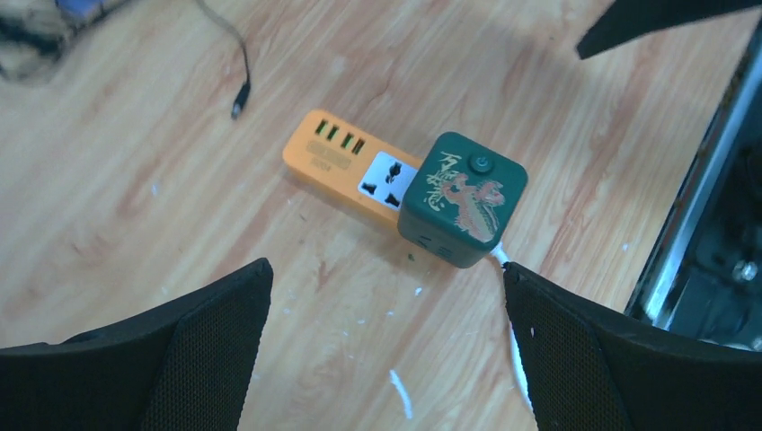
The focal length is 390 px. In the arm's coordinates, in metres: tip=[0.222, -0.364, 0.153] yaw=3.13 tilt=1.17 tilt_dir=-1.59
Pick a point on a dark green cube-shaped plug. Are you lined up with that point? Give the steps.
Dark green cube-shaped plug: at (464, 192)
Going straight down, the gripper lands at: (384, 301)
Error right in the image ~ 0.041 m
Error up in the image ~ 0.050 m
Image right, in the arm's axes = (cos(yaw), sin(yaw)) = (cos(3.13), sin(3.13)) = (-1.000, 0.012)
Image up, in the arm's axes = (-sin(yaw), cos(yaw)) = (-0.012, -1.000)
Move = error right * image right + error up * image up = 0.041 * (-1.000, 0.012) + 0.050 * (-0.012, -1.000) = (-0.042, -0.050) m
Target = tip + move = (0.222, -0.364) + (-0.042, -0.050) = (0.180, -0.414) m
Distance to move = sqrt((-0.042)**2 + (-0.050)**2) = 0.065 m
Lined up (within 0.02 m)? 0.065 >= 0.02, so no
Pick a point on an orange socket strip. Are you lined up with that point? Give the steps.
Orange socket strip: at (340, 159)
Going straight down, the gripper lands at: (384, 301)
Error right in the image ~ -0.034 m
Error up in the image ~ 0.097 m
Image right, in the arm's axes = (cos(yaw), sin(yaw)) = (cos(3.13), sin(3.13)) = (-1.000, 0.012)
Image up, in the arm's axes = (-sin(yaw), cos(yaw)) = (-0.012, -1.000)
Move = error right * image right + error up * image up = -0.034 * (-1.000, 0.012) + 0.097 * (-0.012, -1.000) = (0.033, -0.097) m
Target = tip + move = (0.222, -0.364) + (0.033, -0.097) = (0.255, -0.461) m
Distance to move = sqrt(0.033**2 + (-0.097)**2) = 0.102 m
Lined up (within 0.02 m)? 0.102 >= 0.02, so no
